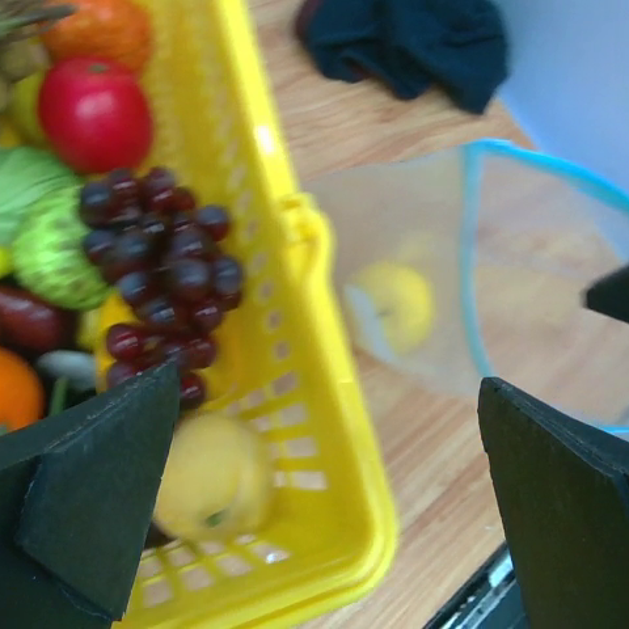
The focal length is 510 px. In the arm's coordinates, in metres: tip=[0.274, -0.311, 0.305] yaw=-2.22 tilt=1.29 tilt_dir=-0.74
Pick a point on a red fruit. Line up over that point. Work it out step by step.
Red fruit: at (95, 118)
Where the gripper would land: (255, 444)
Error right in the image ~ -0.119 m
Error up in the image ~ 0.213 m
Image right, in the arm's axes = (cos(yaw), sin(yaw)) = (cos(-2.22), sin(-2.22)) = (-0.605, -0.797)
Image up, in the arm's axes = (-sin(yaw), cos(yaw)) = (0.797, -0.605)
Move = error right * image right + error up * image up = -0.119 * (-0.605, -0.797) + 0.213 * (0.797, -0.605) = (0.242, -0.034) m
Goal = tip + move = (0.274, -0.311) + (0.242, -0.034) = (0.516, -0.345) m
Length of the move = sqrt(0.242**2 + (-0.034)**2) = 0.244 m
Lined up to begin with (within 0.02 m)? 0.244 >= 0.02, so no
